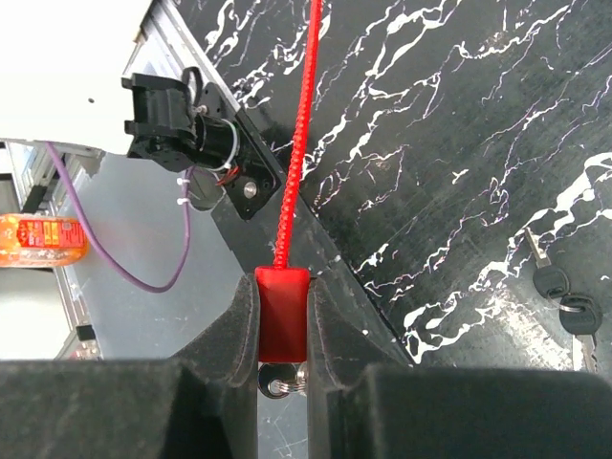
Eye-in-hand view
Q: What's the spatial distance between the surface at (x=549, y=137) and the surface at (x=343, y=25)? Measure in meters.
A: around 0.234 meters
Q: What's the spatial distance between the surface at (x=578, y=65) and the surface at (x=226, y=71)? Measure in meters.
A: around 0.397 meters
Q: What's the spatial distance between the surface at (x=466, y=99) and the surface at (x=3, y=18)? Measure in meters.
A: around 0.628 meters
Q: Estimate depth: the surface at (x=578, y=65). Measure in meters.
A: around 0.304 meters
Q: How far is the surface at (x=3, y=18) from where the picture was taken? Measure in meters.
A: around 0.566 meters
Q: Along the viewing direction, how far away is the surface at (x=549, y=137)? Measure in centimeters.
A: around 31.2 centimeters
